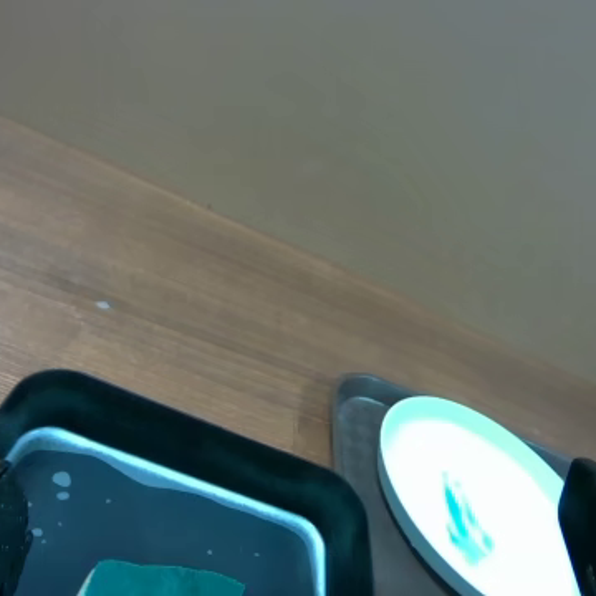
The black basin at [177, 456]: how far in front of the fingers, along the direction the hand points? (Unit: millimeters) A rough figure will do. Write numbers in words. One hundred fifty millimetres.
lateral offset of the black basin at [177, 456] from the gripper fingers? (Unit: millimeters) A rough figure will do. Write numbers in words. Left by sixty-two millimetres.
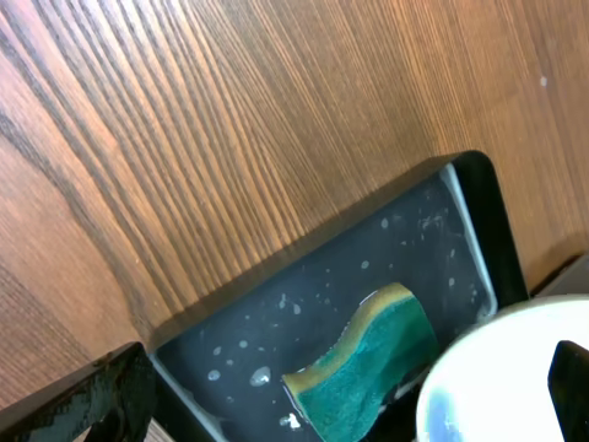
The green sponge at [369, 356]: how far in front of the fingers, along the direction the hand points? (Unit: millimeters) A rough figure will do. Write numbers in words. One hundred forty-one millimetres.
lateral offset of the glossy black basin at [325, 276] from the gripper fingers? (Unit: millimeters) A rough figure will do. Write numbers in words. Left by eighteen millimetres.
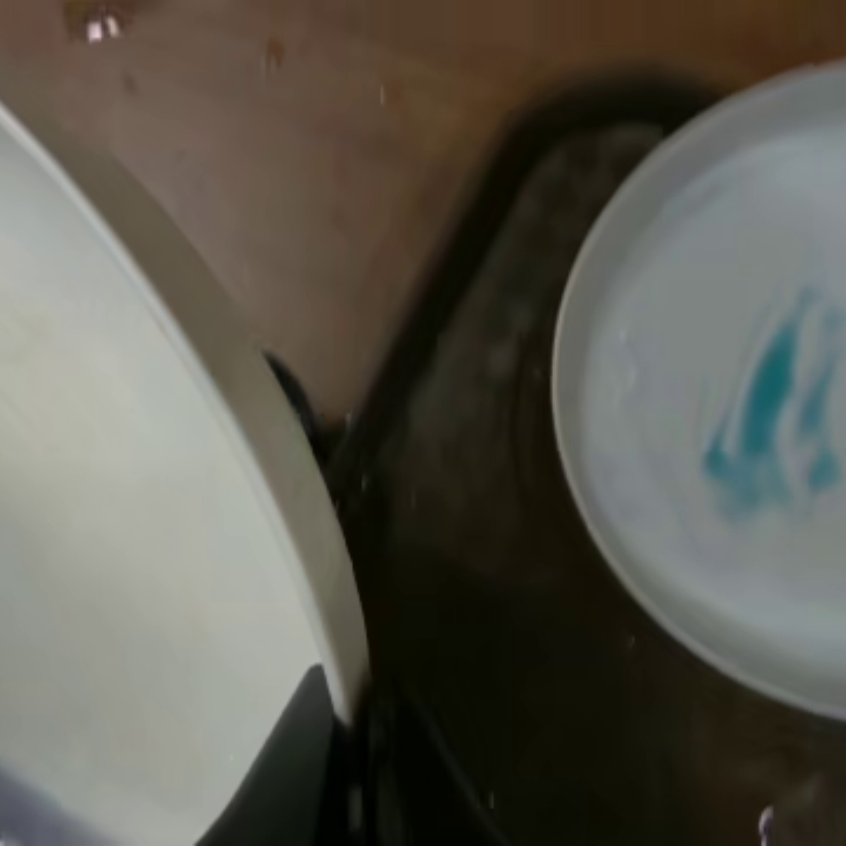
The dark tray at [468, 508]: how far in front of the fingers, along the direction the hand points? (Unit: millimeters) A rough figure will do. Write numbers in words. One hundred forty-one millimetres.
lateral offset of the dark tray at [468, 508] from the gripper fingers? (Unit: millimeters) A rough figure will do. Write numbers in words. Right by thirty-six millimetres.
